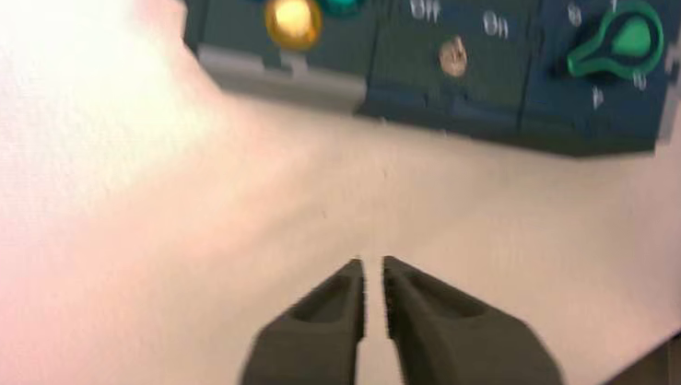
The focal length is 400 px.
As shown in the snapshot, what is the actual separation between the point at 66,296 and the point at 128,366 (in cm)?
7.4

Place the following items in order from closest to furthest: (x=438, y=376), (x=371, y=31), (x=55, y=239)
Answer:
(x=438, y=376) < (x=371, y=31) < (x=55, y=239)

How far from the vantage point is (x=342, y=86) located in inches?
9.57

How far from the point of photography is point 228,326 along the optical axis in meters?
0.326

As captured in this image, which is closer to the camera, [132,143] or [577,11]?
[577,11]

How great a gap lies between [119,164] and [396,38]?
22.9 cm

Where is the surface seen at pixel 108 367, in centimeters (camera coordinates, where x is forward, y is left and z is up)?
(31.8, 18.8, -14.2)

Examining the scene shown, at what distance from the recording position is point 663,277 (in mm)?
366

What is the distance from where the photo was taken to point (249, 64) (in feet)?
0.779

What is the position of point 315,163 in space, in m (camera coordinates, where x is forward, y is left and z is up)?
(0.329, 0.020, 0.024)

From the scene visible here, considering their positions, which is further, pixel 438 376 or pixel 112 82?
pixel 112 82

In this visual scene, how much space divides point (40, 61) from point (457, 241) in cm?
35.9

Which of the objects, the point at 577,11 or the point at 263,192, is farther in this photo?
the point at 263,192

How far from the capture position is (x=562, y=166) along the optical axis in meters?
0.350

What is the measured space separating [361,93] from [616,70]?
15.4cm

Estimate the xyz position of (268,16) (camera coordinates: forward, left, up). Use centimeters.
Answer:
(23.4, 4.1, 10.2)

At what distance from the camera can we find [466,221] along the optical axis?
344 millimetres

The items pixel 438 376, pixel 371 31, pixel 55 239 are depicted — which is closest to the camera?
pixel 438 376

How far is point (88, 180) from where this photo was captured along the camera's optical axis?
312 millimetres

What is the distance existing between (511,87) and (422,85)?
5.8 cm

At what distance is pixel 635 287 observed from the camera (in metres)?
0.363

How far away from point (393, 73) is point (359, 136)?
0.092 metres

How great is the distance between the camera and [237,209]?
1.062ft
